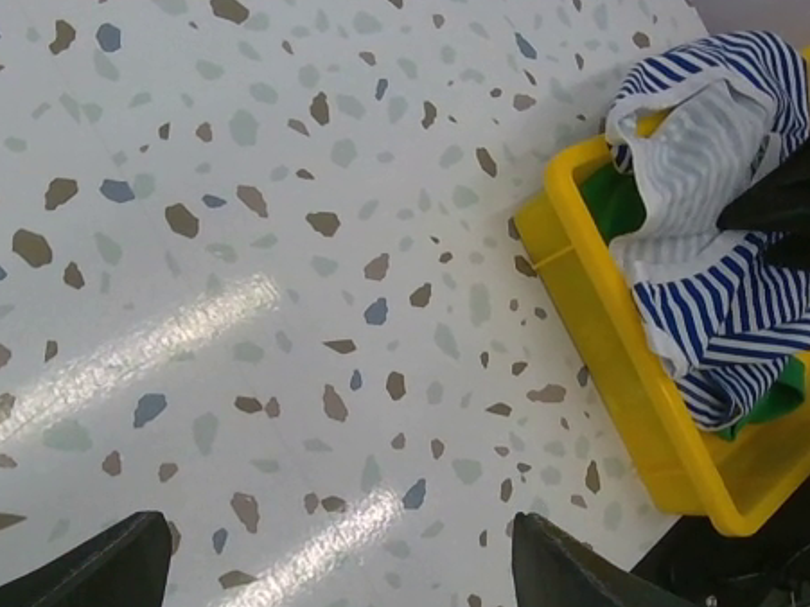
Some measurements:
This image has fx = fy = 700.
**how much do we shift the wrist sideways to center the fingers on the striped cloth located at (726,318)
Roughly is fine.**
Something like 230 millimeters to the right.

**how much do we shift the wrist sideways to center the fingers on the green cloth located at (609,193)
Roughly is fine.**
Something like 153 millimeters to the right.

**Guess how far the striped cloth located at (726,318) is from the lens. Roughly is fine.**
Approximately 437 millimeters.

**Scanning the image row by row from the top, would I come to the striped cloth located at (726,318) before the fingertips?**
Yes.

